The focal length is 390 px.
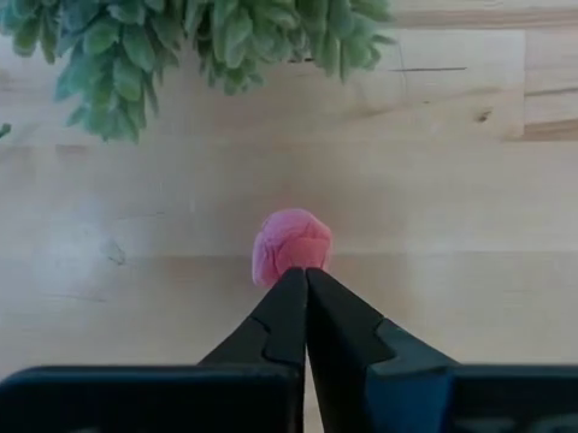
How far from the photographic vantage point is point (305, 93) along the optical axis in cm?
15.4

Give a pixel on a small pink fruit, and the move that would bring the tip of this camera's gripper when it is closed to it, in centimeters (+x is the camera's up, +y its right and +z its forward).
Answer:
(292,244), offset (1.0, -0.5, 2.8)

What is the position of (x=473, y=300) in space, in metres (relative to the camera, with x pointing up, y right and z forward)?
(-0.034, 0.076, 0.162)

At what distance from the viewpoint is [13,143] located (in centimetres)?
15.1

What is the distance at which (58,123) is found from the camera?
0.151 metres

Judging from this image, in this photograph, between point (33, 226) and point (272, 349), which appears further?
point (33, 226)

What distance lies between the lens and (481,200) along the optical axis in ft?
0.524

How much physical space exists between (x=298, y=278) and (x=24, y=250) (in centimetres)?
12.3

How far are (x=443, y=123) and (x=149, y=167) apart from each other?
119 millimetres

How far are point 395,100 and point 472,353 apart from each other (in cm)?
10.8

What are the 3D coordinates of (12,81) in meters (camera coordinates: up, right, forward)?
(0.054, -0.109, 0.149)

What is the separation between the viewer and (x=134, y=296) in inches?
6.12

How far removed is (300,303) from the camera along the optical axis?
81 mm

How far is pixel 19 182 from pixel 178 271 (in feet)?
0.240

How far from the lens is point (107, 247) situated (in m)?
0.154

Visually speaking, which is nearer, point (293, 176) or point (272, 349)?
point (272, 349)

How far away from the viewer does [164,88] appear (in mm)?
151
